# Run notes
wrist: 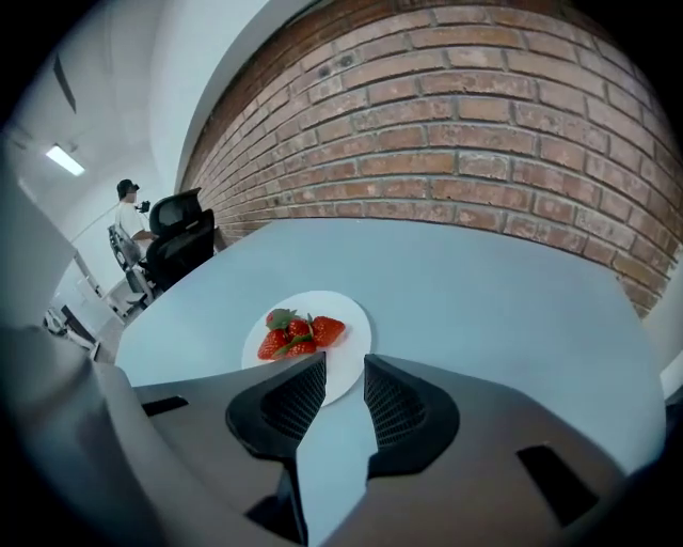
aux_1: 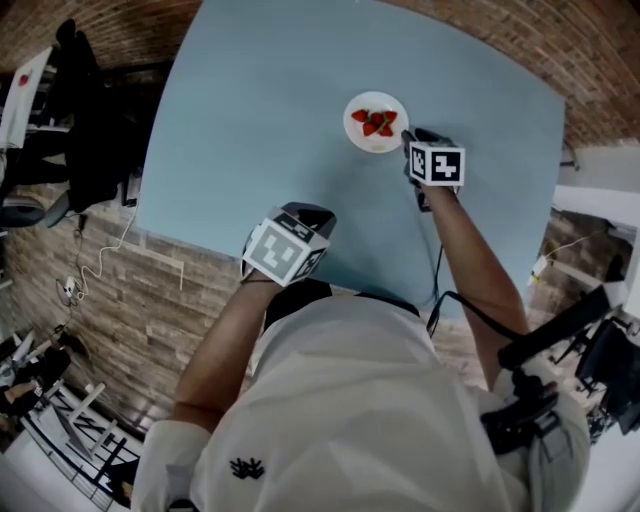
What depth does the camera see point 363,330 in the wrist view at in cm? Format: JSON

{"estimate_cm": 16.3}

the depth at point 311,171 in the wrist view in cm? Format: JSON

{"estimate_cm": 46.3}

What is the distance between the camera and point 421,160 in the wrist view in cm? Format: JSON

{"estimate_cm": 29.4}

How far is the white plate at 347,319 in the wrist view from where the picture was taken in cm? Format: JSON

{"estimate_cm": 18.0}

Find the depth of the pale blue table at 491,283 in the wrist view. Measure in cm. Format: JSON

{"estimate_cm": 18.2}

